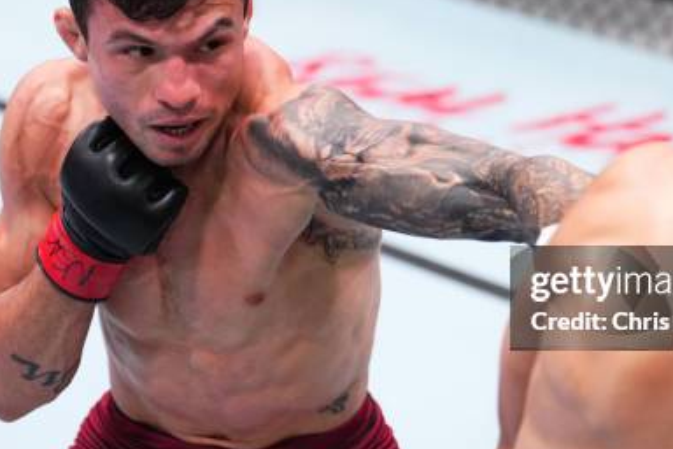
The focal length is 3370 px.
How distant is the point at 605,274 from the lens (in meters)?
2.55

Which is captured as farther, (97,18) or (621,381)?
(97,18)

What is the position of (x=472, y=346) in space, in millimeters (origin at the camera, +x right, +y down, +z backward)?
(280, 251, -6962)

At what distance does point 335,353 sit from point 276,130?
48cm

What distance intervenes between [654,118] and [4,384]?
542cm

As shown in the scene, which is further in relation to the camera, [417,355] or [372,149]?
[417,355]

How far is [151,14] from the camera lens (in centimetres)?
395

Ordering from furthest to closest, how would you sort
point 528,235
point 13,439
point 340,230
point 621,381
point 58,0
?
1. point 58,0
2. point 13,439
3. point 340,230
4. point 528,235
5. point 621,381

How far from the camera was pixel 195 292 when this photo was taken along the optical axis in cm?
440

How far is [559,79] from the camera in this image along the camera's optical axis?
10.4 m

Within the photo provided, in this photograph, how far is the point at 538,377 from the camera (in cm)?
250

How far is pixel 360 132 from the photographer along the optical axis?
4.10 meters

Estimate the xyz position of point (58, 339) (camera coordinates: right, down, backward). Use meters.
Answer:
(-0.36, 0.15, -4.33)

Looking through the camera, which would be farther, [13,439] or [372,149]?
[13,439]

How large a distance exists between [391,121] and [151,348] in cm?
58

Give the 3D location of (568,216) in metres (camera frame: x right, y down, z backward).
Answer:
(0.18, -0.01, -2.68)

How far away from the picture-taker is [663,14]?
11.7 m

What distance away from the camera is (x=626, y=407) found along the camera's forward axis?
2.36 metres

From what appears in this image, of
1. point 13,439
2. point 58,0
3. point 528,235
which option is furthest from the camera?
point 58,0

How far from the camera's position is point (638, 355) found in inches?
94.1

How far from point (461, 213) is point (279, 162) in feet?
0.94

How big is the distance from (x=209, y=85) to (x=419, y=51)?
684cm

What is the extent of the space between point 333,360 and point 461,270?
312 centimetres
